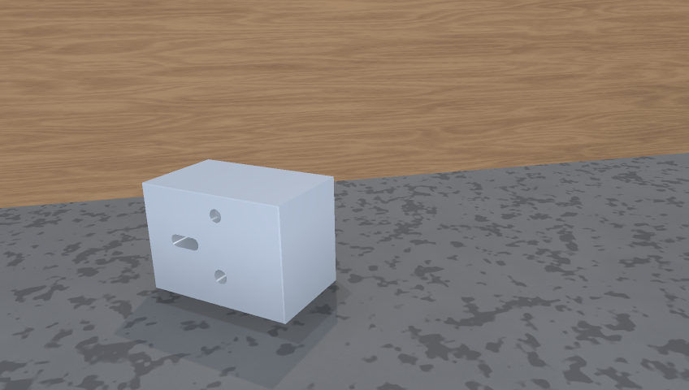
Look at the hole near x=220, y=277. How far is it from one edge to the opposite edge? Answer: 0.7 centimeters
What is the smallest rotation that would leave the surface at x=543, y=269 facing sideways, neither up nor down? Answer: 90 deg
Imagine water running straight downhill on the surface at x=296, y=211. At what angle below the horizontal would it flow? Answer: 90 deg
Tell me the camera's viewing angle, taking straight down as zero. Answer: 71 deg
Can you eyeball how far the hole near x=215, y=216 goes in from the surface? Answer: 0.4 centimeters
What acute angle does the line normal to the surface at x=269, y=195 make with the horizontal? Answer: 90 deg
